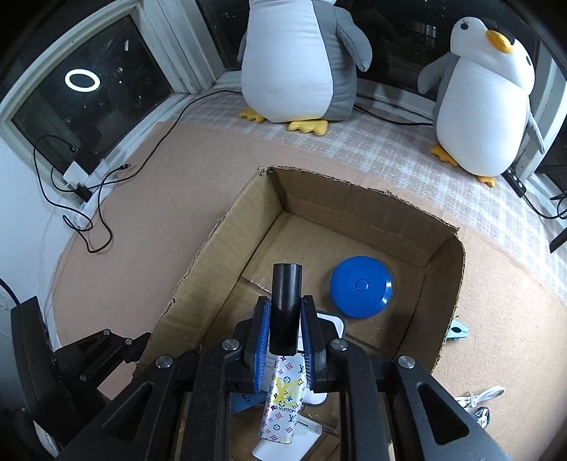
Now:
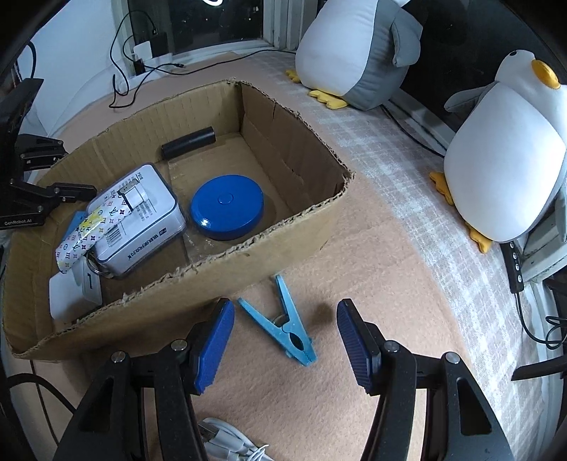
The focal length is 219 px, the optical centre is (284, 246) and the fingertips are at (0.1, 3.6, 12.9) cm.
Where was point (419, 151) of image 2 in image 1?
[407, 132]
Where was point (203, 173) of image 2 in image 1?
[302, 271]
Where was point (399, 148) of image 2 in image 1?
[396, 140]
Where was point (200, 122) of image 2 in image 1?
[254, 226]
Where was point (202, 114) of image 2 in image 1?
[252, 217]
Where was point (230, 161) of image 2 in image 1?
[313, 245]
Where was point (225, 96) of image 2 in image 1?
[263, 188]
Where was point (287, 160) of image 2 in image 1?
[379, 225]
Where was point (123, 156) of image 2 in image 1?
[203, 307]
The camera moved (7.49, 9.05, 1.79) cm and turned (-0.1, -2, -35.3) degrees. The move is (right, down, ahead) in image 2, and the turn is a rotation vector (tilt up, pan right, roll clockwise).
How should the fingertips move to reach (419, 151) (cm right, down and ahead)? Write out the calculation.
In image 1: (407, 132)
Lens distortion: too large to triangulate
Depth by eye: about 21.9 cm
Right of the camera: about 16.9 cm
Down from the camera: about -11.9 cm
Offset = (right, down, depth) - fingertips = (16.9, -11.9, 21.9) - (0.1, 3.6, 12.9) = (16.8, -15.5, 9.0) cm
Between the fingers? no
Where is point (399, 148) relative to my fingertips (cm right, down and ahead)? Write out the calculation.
In image 1: (396, 140)
Lens distortion: too large to triangulate
Depth by eye: about 21.6 cm
Right of the camera: about 13.7 cm
Down from the camera: about -11.7 cm
Offset = (right, down, depth) - fingertips = (13.7, -11.7, 21.6) - (0.1, 3.6, 12.9) = (13.6, -15.3, 8.7) cm
Between the fingers? no
